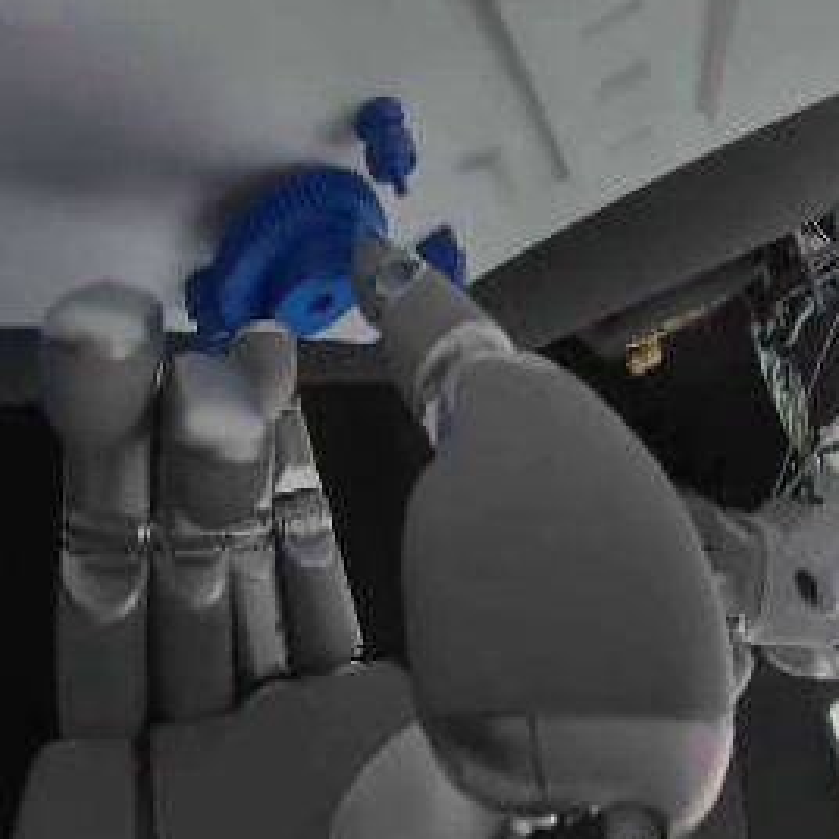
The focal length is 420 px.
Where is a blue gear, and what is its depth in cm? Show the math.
Location: (289, 252)
Opposite edges: (239, 214), (339, 314)
Span in the image = sqrt((339 - 239)^2 + (314 - 214)^2) = 141 px
True span ≈ 4.4 cm
Distance = focal length * true span / span in the image = 420 * 4.4 / 141 = 13.1 cm
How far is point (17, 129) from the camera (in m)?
0.064
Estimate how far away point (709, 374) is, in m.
2.178
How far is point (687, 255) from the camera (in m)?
0.355
